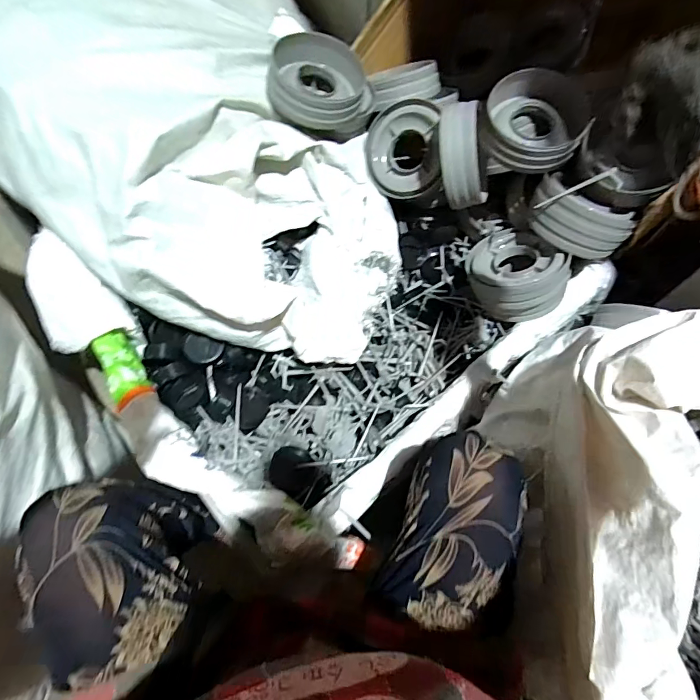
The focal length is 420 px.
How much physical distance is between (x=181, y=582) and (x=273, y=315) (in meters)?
0.37

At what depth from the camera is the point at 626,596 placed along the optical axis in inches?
15.56

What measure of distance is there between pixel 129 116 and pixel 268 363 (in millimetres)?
453

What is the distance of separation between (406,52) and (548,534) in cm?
94.1

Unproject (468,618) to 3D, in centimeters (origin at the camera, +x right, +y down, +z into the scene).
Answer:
(10.9, 24.7, 38.8)

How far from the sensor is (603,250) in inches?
27.29

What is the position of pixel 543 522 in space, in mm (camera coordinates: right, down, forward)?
(237, 212, 518)

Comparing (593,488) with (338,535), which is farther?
(338,535)

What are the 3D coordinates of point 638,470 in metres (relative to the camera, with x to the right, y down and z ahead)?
(0.294, 0.123, 0.430)

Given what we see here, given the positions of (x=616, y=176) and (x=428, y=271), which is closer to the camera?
(x=616, y=176)

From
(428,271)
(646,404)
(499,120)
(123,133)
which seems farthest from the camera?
(428,271)

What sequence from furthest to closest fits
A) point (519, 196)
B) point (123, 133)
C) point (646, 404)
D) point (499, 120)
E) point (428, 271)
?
point (428, 271) > point (519, 196) > point (499, 120) > point (123, 133) > point (646, 404)

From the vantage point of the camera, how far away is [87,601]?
1.261 feet

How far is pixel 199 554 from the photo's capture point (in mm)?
760

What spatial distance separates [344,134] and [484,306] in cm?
39.9

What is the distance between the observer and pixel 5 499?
0.53m

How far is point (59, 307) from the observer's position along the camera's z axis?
2.439 ft

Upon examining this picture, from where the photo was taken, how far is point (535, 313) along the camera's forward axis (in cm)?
73.7

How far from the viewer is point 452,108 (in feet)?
2.12

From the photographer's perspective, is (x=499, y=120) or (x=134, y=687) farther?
(x=499, y=120)

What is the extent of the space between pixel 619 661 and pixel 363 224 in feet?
2.19

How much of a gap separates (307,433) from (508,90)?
0.65 metres

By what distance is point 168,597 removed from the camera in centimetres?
43.4
